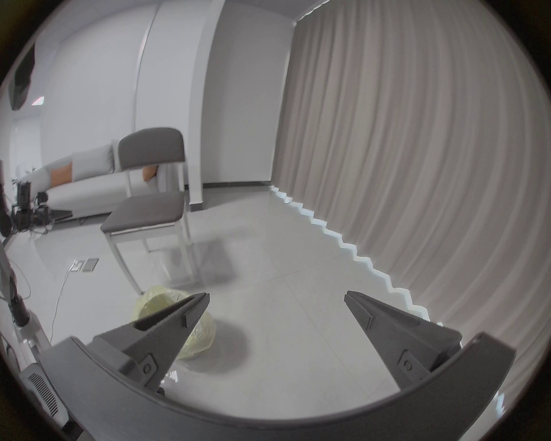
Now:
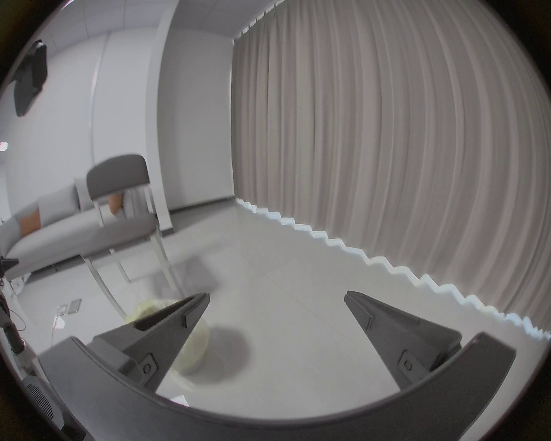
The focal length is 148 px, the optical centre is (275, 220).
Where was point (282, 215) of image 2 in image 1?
[315, 215]
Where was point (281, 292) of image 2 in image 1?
[294, 301]
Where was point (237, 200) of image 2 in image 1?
[272, 187]
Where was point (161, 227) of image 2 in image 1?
[191, 202]
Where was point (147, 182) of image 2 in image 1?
[182, 159]
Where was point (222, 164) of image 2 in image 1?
[264, 148]
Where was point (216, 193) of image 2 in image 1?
[252, 175]
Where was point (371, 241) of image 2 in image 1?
[401, 271]
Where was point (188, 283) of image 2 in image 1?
[206, 267]
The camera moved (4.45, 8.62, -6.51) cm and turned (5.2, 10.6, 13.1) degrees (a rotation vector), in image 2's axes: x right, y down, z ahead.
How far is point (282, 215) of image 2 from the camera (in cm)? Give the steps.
In image 1: (315, 215)
Lens distortion: small
With the camera's turn undone = (315, 215) rotated by (-5.2, -10.6, -13.1) degrees = (286, 223)
Shift in y = 223 - 215 = 8 px, too small to triangulate
Estimated depth ≈ 169.4 cm
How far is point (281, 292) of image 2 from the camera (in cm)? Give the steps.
In image 1: (294, 301)
Lens distortion: too large to triangulate
Estimated depth ≈ 78.8 cm
